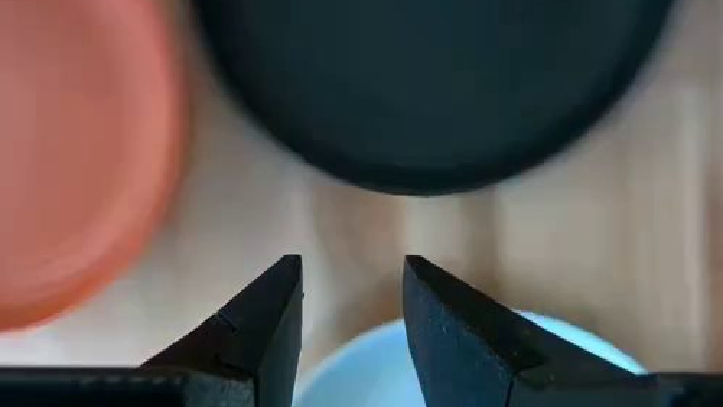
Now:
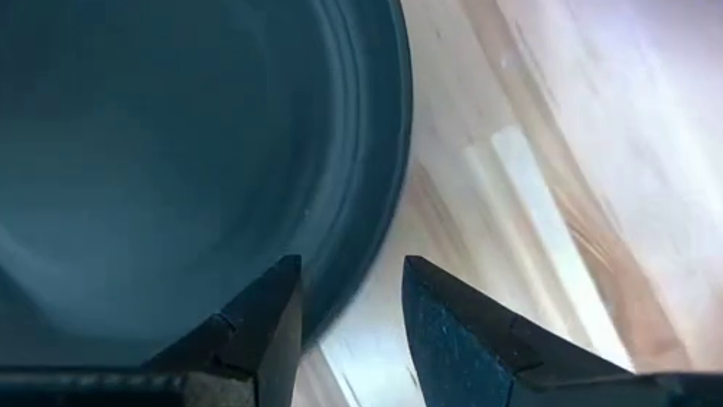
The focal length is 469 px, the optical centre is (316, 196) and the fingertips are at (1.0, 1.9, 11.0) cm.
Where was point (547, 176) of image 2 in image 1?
[705, 140]
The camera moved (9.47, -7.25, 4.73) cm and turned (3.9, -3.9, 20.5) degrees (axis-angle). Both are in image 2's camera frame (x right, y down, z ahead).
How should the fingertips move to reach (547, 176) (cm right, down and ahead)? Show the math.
Same point in image 1: (705, 140)
Lens distortion: small
With the camera's turn undone = (705, 140) rotated by (-3.9, 3.9, -20.5) degrees = (713, 25)
Shift in x = 713 - 547 = 166 px
Pixels from centre = 713 - 316 = 397 px
Depth = (focal length · move right - pixels from centre · move ahead) / shift = (469 · 9.47 - 397 · 4.73) / 166 = (4441.43 - 1877.81) / 166 = 2563.62 / 166 = 15.4 cm
Right of the camera = (x - centre x) · depth / focal length = (547 - 316) · 15.4 / 469 = 7.6 cm
Down from the camera = (y - centre y) · depth / focal length = (176 - 196) · 15.4 / 469 = -0.7 cm
From the fingertips = (right, down, depth) - fingertips = (7.6, -0.7, 15.4) - (1.0, 1.9, 11.0) = (6.6, -2.6, 4.4) cm
Between the fingers? no
